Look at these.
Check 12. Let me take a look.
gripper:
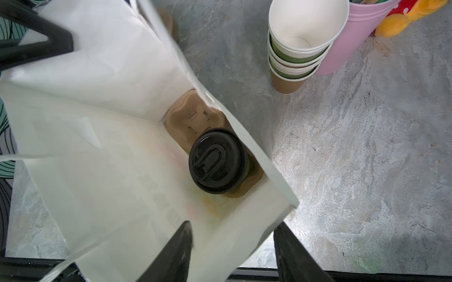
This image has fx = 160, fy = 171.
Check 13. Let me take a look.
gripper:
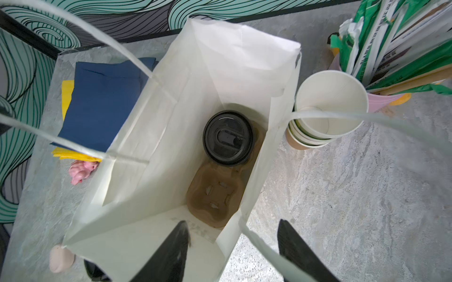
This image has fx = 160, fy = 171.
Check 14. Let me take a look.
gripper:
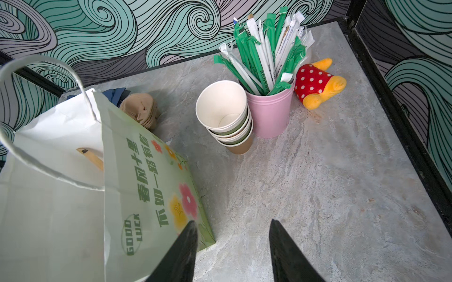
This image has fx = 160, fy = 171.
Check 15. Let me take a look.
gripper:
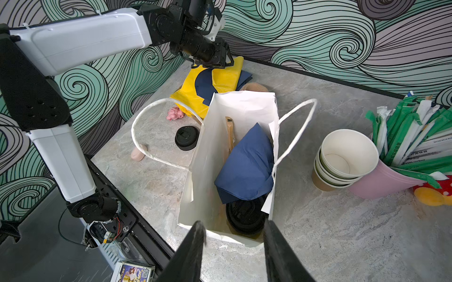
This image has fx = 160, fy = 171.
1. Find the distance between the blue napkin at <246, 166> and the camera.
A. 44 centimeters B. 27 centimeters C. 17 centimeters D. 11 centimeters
B
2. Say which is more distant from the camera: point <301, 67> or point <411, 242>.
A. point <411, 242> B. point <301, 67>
B
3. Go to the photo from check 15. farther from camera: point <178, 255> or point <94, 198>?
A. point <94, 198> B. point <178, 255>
A
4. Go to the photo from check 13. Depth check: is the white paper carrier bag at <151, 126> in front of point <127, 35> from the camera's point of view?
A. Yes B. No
A
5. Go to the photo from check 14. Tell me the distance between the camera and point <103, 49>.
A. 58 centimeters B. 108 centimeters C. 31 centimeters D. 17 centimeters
A
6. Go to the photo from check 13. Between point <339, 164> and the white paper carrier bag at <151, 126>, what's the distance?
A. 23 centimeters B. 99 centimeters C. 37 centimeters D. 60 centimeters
C
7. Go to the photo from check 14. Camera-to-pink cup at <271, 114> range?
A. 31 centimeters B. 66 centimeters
A
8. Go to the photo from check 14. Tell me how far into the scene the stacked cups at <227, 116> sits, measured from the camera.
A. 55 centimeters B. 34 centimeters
B
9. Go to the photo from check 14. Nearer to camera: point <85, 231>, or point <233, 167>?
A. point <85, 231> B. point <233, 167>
A
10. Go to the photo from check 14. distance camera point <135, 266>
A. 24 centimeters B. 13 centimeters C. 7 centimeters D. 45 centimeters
B
